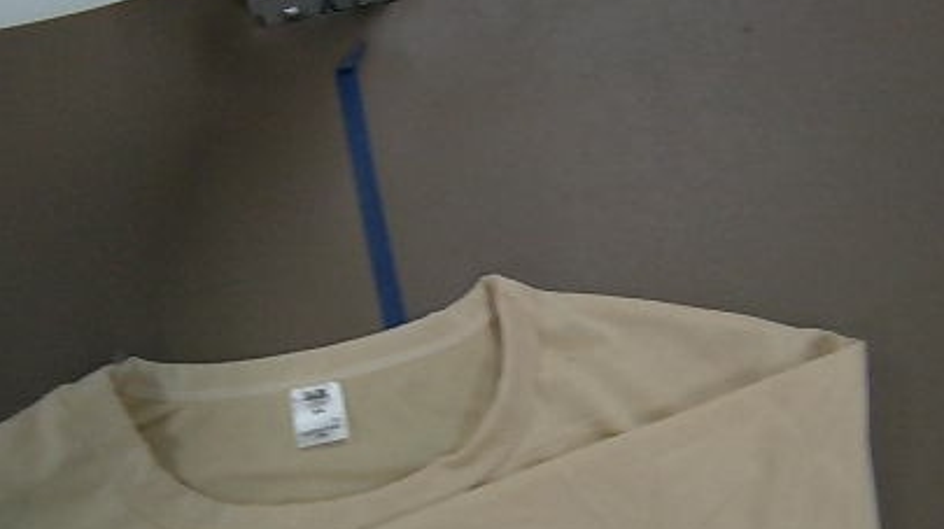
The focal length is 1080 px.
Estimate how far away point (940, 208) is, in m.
0.479
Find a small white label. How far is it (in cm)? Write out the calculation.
Position in the image: (320, 415)
Endpoints: (313, 384), (323, 444)
Apparent size = √((323 - 313)² + (444 - 384)²) = 61 px
Actual size ≈ 2.5 cm
Depth = focal length · actual size / apparent size = 1080 · 2.5 / 61 = 44.3 cm
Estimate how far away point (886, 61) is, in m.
0.502
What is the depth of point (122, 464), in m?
0.427
